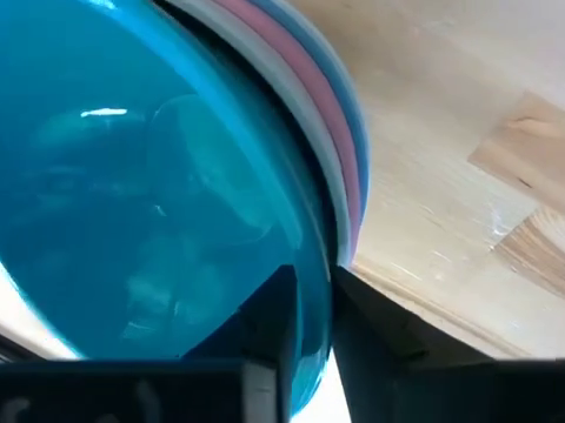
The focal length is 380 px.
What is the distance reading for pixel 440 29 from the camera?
7.32 inches

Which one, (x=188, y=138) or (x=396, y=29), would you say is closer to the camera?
(x=188, y=138)

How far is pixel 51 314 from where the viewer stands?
0.526 ft

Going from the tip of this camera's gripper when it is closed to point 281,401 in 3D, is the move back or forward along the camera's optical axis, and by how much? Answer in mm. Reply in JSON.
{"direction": "back", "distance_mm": 42}

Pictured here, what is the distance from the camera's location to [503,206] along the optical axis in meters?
0.218

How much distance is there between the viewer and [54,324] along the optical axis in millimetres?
160

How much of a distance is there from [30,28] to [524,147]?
8.85 inches

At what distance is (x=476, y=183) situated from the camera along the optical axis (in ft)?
0.708

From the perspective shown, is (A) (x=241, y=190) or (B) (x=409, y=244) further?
(B) (x=409, y=244)

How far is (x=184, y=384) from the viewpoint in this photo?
0.114 ft

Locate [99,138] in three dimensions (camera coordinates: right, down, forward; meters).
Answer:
(-0.079, -0.032, 0.163)

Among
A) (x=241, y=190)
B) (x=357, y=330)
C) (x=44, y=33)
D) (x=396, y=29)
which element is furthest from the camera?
(x=396, y=29)

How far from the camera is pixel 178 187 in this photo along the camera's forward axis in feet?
0.567

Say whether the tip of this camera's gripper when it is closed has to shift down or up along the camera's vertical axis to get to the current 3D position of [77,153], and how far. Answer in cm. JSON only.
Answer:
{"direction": "up", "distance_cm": 4.5}

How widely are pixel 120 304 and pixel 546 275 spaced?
0.239 metres

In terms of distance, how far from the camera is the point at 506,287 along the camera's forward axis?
0.787 feet

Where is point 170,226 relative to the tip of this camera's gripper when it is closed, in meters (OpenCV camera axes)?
(-0.061, -0.013, 0.069)

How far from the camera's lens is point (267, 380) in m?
0.050

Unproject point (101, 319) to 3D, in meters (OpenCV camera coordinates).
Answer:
(-0.080, 0.048, 0.166)

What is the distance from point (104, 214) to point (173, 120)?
0.179ft

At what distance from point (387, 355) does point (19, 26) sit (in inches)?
5.63

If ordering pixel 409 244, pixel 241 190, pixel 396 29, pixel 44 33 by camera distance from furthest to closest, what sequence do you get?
pixel 409 244 → pixel 396 29 → pixel 241 190 → pixel 44 33

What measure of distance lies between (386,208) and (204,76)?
0.597ft

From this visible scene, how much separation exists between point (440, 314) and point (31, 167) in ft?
0.834

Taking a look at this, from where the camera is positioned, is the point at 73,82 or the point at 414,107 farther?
the point at 414,107

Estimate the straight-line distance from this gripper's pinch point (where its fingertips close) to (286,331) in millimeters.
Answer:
39

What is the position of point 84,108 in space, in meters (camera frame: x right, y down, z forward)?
(-0.081, -0.042, 0.154)
